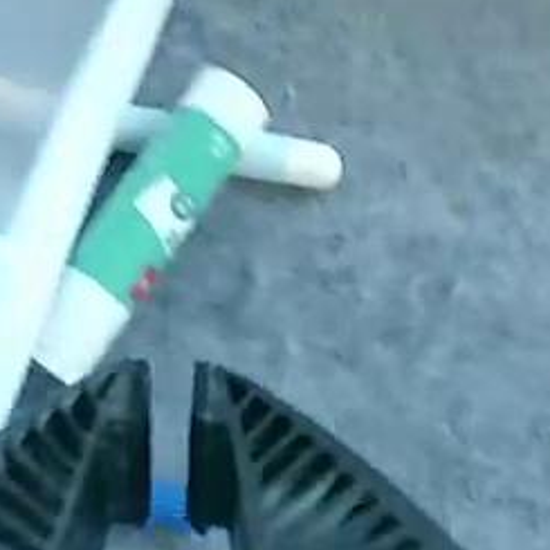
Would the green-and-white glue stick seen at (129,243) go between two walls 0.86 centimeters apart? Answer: no
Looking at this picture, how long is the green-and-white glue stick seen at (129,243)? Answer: 3.3 inches
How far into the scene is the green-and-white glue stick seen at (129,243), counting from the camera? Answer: 9.0 inches
